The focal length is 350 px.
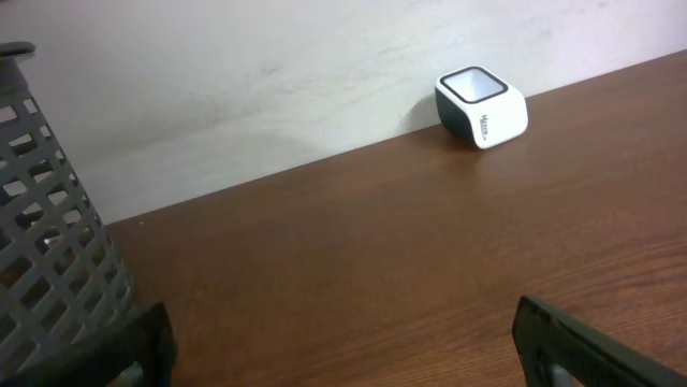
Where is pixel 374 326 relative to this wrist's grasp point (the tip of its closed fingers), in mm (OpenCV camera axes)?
(26, 78, 200)

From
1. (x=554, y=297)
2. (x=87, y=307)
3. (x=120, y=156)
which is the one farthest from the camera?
(x=120, y=156)

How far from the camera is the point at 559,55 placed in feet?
1.931

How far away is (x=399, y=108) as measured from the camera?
0.603 meters

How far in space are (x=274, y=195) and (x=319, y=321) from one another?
28.4 cm

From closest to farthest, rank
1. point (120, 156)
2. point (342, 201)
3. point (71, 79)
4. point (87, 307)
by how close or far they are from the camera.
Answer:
1. point (87, 307)
2. point (342, 201)
3. point (71, 79)
4. point (120, 156)

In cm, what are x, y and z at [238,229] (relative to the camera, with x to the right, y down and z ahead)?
(-15.0, 5.0, 49.5)

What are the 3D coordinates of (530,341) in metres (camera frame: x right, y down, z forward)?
(0.047, 0.037, 0.087)

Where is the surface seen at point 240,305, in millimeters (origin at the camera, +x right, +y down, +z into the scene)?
(-107, 116, 361)

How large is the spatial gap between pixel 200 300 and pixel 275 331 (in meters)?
0.118

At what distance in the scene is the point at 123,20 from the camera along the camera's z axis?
0.500 metres

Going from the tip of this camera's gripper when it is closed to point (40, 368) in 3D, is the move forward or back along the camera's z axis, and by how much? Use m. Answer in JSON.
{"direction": "back", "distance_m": 0.034}

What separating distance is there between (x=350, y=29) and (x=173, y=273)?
43.3 cm

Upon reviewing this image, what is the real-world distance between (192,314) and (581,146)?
50.6cm

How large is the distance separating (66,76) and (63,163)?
0.324 meters

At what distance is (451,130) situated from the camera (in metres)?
0.558

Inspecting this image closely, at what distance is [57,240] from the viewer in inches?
11.14

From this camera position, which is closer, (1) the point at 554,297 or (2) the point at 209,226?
(1) the point at 554,297

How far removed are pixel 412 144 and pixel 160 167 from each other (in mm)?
440

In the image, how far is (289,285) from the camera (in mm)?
367

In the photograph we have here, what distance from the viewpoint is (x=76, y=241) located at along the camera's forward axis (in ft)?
0.987

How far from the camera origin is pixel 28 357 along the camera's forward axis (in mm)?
238

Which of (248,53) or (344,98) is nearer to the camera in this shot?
(248,53)

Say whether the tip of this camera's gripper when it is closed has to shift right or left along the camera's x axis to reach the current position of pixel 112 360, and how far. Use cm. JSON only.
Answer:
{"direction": "left", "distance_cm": 4.8}

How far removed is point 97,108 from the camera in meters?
0.552

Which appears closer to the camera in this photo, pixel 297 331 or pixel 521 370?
pixel 521 370

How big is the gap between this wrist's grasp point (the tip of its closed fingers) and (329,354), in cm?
21.3
